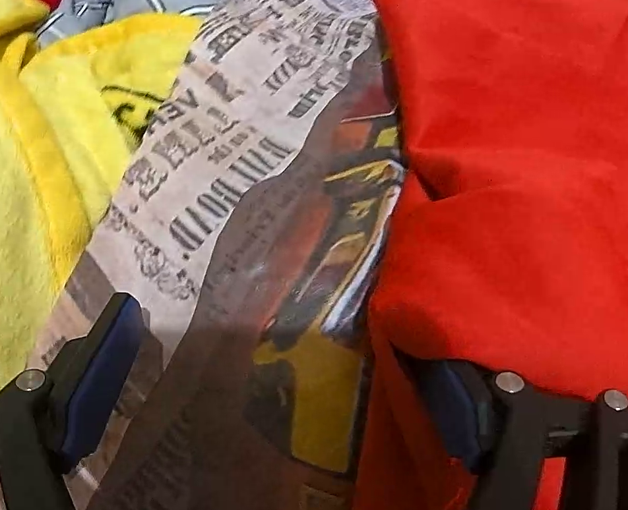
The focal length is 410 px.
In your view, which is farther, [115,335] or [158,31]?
[158,31]

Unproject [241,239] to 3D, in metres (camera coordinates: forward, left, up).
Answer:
(0.140, 0.025, 0.005)

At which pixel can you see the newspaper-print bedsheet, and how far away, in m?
(266, 138), 0.166 m

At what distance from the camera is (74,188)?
0.422 feet

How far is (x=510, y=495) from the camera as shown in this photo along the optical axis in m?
0.053

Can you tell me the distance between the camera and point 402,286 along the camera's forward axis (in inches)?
4.22

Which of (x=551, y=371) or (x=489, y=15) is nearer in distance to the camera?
(x=551, y=371)

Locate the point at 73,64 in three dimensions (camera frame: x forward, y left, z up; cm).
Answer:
(15.9, 11.9, 9.2)

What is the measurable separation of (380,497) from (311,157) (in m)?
0.128

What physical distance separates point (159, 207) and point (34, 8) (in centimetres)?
17.6

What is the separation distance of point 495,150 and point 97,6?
0.248 metres

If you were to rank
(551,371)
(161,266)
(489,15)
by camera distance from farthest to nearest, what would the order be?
(489,15)
(161,266)
(551,371)

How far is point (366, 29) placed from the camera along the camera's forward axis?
200 mm

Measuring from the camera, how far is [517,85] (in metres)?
0.157

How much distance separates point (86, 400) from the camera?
0.072m

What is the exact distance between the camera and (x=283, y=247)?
139 mm

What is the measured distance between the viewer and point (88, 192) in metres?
0.134

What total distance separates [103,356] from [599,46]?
0.257 meters

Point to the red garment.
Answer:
[584, 191]
